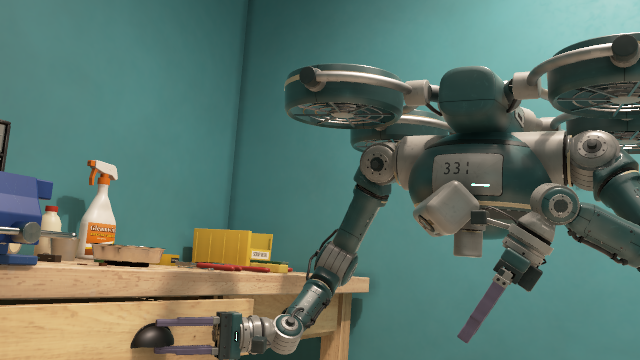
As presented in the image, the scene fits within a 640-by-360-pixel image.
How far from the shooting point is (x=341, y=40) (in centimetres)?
226.2

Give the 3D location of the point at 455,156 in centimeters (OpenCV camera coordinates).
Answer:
(24.1, -4.2, 107.8)

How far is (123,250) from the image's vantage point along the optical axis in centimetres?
118.3

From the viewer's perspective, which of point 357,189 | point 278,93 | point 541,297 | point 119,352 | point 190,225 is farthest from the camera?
point 278,93

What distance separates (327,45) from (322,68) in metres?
1.219

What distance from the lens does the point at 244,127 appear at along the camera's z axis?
240.4 centimetres

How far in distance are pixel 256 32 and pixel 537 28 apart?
3.574 feet

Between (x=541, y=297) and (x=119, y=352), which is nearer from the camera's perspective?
(x=119, y=352)

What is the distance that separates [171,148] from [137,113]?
192mm

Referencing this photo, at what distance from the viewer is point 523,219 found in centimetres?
90.0

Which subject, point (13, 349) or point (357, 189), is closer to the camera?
point (13, 349)

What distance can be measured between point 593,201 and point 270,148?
115.3 cm

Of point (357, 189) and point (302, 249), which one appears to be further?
point (302, 249)

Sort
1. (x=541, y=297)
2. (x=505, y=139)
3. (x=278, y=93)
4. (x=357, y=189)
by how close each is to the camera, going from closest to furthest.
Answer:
(x=505, y=139) < (x=357, y=189) < (x=541, y=297) < (x=278, y=93)

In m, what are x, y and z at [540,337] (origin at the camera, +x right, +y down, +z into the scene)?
(0.652, 0.466, 1.790)

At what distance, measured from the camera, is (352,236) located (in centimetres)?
126.4

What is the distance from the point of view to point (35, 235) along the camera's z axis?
803 mm

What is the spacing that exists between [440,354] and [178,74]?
128.6cm

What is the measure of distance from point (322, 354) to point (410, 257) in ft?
1.401

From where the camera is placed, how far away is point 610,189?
1010 millimetres

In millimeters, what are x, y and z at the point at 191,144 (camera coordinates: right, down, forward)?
(-462, -128, 2175)

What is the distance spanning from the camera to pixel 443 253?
1.961 meters

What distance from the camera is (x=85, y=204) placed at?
1.755 m
